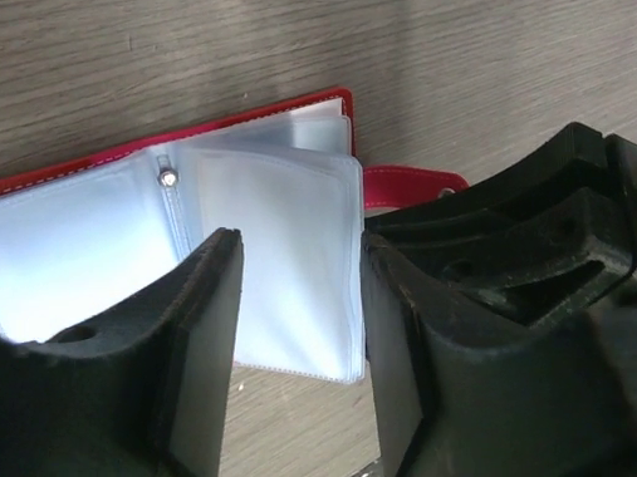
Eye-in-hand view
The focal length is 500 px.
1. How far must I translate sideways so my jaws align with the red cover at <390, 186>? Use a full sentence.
The lateral shift required before the jaws line up with the red cover at <390, 186> is 4.0 cm right.
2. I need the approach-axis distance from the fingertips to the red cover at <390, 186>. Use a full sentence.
Along the gripper's pointing direction, the red cover at <390, 186> lies ahead of the fingertips by 6.0 cm.
